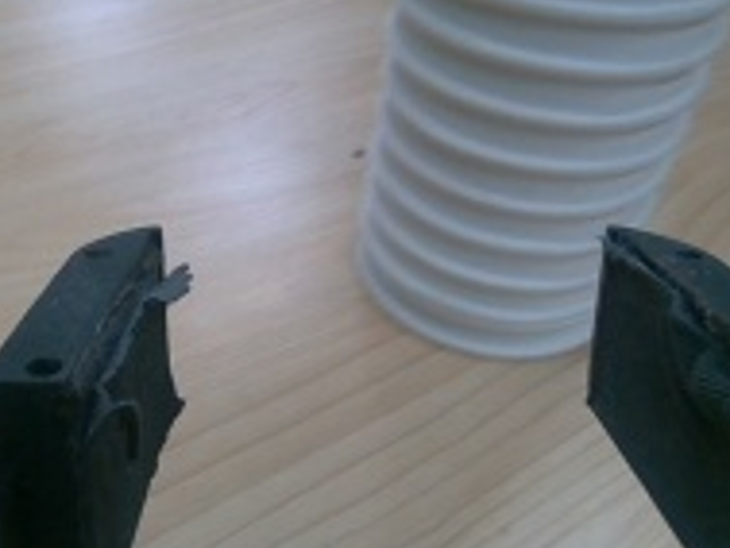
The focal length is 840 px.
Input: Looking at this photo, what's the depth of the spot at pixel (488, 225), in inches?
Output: 9.1 in.
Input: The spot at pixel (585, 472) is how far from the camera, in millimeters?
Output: 232 mm.
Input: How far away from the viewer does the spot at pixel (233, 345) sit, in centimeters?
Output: 25.1 cm.
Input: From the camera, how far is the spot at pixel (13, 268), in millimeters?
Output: 264 mm.
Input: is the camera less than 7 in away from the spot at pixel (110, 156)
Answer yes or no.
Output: No.
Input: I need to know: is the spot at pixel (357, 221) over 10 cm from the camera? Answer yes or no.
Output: Yes.
